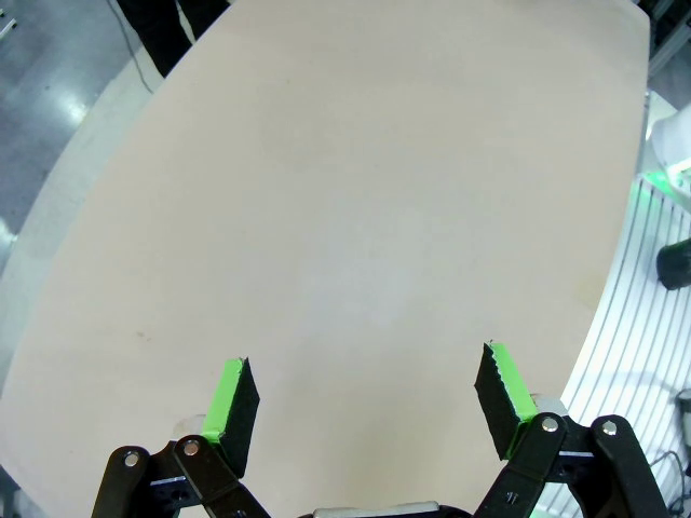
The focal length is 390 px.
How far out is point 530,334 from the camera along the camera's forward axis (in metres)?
0.379

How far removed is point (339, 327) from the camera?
1.266ft

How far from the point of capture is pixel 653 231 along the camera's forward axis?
21.61 inches

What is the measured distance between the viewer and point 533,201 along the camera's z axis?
408mm

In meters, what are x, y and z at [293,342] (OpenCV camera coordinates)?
(-0.052, 0.078, 0.384)

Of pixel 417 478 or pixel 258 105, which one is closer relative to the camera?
pixel 417 478

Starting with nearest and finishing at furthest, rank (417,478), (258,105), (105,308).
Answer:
(417,478) < (105,308) < (258,105)

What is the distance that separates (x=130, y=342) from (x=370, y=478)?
29.8 cm

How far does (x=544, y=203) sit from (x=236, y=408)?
41.1 centimetres

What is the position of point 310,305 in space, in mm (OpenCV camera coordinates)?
(-35, 41, 391)

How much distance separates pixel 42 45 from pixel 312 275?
103.75 inches

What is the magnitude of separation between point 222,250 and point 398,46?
13.40 inches

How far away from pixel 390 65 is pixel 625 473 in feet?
1.595

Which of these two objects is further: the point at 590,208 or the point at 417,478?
the point at 590,208

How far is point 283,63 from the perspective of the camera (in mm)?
453

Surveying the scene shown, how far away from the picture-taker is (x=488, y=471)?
1.152 ft

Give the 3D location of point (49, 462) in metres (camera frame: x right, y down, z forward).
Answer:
(-0.386, 0.258, 0.356)

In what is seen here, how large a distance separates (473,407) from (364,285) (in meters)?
0.169

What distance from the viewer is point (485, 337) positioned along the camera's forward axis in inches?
14.96

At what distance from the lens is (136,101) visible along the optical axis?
1497 millimetres

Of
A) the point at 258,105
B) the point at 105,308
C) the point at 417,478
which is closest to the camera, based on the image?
the point at 417,478

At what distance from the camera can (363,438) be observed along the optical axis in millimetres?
363

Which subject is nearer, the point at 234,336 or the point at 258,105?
the point at 234,336
